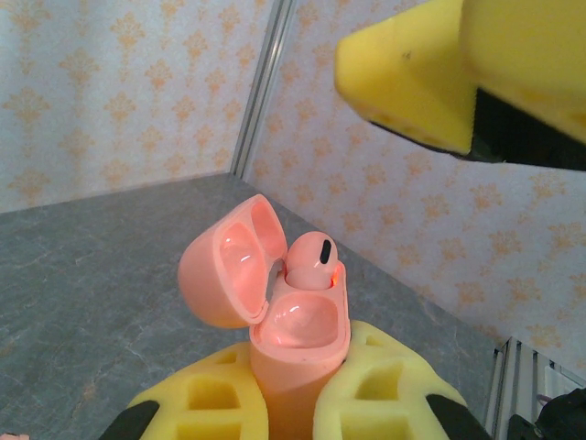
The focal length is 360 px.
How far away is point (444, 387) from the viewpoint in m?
0.06

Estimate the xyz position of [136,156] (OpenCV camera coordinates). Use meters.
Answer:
(-0.298, -0.127, 0.704)

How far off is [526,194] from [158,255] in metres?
0.64

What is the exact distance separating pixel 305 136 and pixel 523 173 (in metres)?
0.45

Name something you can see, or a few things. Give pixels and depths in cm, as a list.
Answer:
- seated earbud [311,261]: 10.0 cm
- open case [298,335]: 8.0 cm

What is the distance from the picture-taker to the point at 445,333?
63.8cm

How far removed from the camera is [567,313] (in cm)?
63.7

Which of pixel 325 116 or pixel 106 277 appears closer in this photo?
pixel 106 277

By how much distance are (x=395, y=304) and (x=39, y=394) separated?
0.54 m

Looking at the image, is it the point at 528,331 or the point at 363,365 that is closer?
the point at 363,365

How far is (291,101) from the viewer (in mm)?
850

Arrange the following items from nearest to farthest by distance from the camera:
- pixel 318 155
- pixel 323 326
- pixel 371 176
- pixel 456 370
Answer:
1. pixel 323 326
2. pixel 456 370
3. pixel 371 176
4. pixel 318 155

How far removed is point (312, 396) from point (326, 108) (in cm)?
79.2

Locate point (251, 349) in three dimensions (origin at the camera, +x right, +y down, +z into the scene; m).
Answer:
(-0.008, 0.026, 0.073)

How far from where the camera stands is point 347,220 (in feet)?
2.75

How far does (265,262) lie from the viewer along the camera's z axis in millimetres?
96

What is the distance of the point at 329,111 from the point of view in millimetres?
804

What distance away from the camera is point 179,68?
26.91 inches
